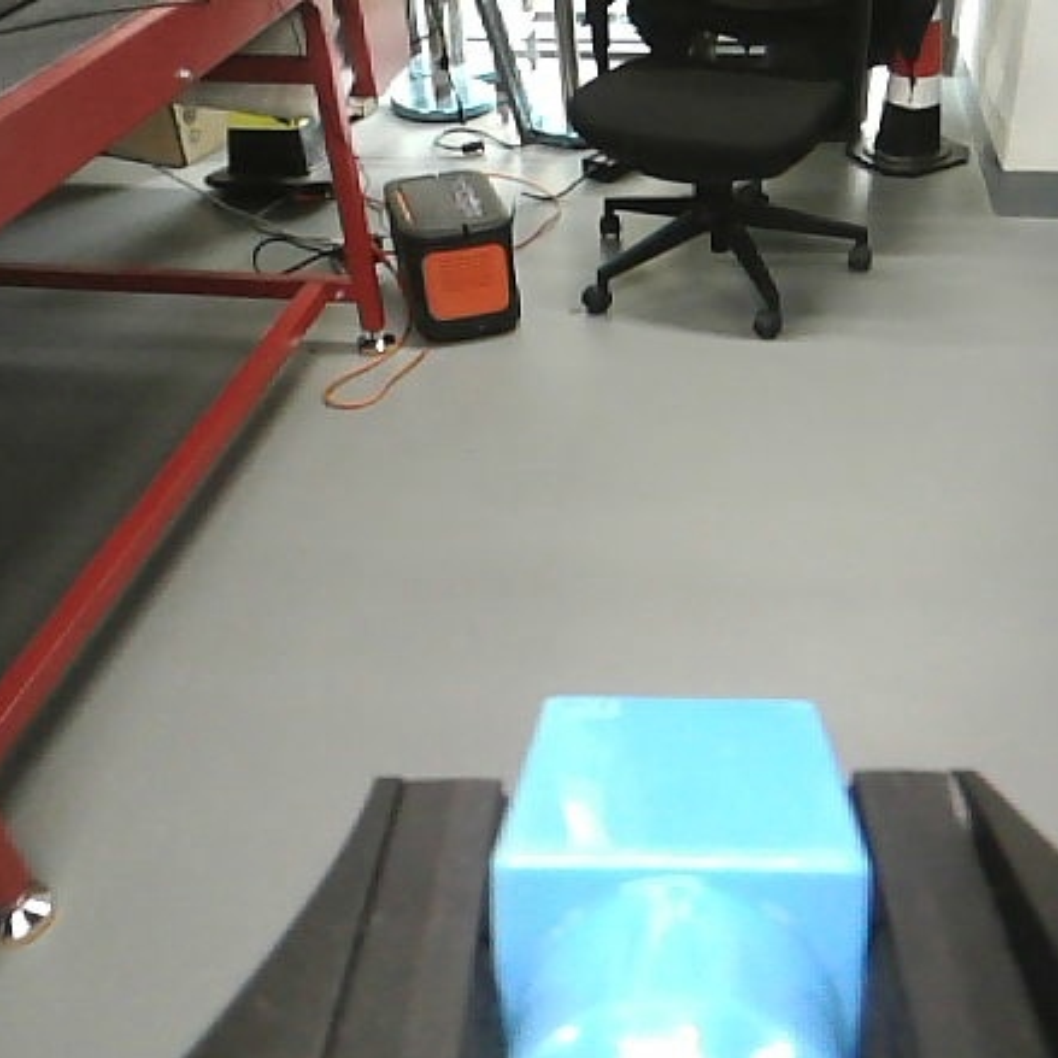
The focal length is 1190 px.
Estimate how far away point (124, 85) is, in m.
1.463
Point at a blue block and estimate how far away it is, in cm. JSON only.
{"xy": [680, 868], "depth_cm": 9.4}
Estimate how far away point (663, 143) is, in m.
2.203
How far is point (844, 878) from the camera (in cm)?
9.6
